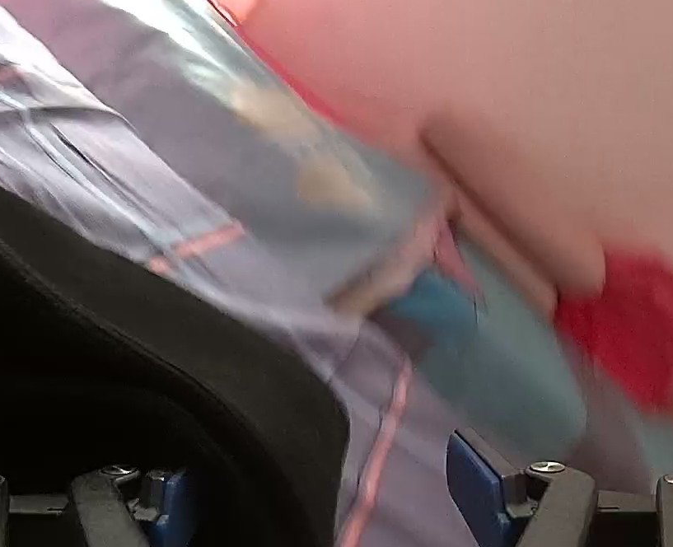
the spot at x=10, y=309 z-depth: 11.7 cm.
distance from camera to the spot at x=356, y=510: 21.0 cm.
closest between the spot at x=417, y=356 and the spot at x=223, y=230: The spot at x=223, y=230.
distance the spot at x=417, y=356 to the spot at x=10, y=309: 64.0 cm.
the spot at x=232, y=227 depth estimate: 33.8 cm.
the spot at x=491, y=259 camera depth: 106.4 cm.
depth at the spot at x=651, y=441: 92.7 cm.
